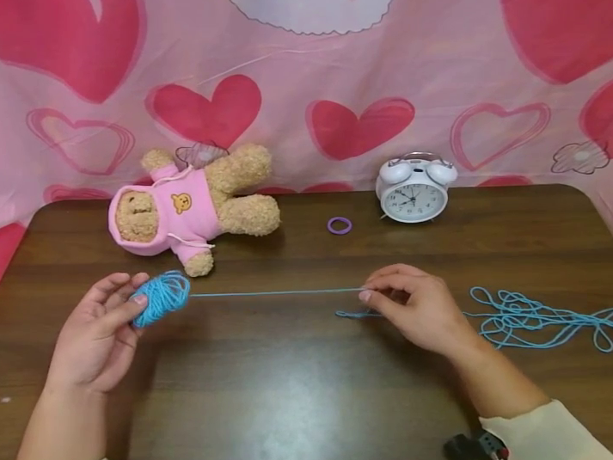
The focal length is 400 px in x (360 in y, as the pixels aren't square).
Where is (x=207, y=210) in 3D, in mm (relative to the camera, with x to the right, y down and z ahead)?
(-154, -33, 619)

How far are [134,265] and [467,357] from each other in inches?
19.99

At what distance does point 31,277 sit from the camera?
634 millimetres

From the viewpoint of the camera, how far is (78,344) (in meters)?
0.42

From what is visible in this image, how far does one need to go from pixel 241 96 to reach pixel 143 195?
0.22 metres

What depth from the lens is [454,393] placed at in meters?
0.52

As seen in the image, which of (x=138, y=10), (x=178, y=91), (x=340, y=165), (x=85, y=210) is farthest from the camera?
(x=85, y=210)

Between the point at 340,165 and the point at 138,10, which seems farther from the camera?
the point at 340,165

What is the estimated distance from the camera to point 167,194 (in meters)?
0.62

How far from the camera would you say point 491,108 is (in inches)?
22.19

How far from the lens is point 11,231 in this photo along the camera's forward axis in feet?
2.19

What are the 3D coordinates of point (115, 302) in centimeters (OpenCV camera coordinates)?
(-23.9, 10.1, 49.9)

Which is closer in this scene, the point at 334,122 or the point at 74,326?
the point at 74,326

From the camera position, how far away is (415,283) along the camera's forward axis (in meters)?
0.47

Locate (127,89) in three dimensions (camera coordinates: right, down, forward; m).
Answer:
(-0.229, -0.199, 0.497)

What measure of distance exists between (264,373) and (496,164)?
52.4cm

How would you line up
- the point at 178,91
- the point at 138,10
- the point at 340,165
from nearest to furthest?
1. the point at 138,10
2. the point at 178,91
3. the point at 340,165

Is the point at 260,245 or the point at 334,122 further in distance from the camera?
the point at 260,245

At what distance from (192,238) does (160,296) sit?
174 mm

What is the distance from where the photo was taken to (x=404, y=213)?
2.170ft

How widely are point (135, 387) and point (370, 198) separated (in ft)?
1.59

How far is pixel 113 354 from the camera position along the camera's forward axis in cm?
43.9

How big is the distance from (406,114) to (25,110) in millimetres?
527
